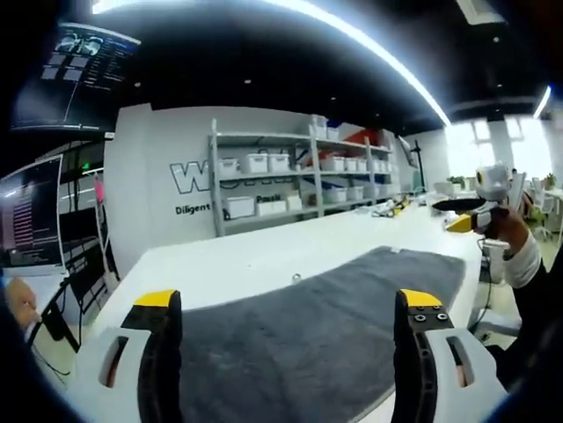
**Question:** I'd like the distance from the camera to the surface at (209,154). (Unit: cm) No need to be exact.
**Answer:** around 260 centimetres

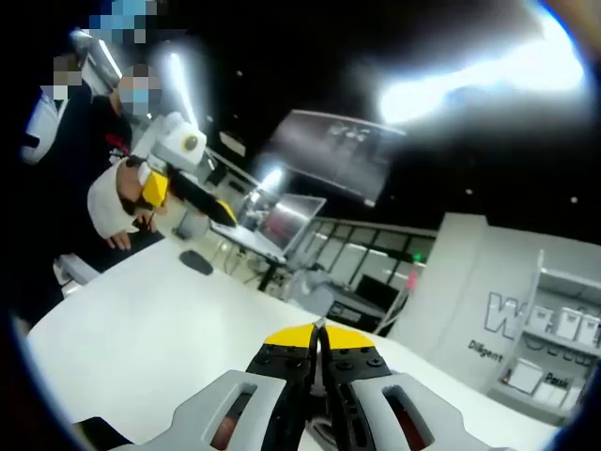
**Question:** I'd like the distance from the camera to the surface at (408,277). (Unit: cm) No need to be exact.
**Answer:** around 252 centimetres

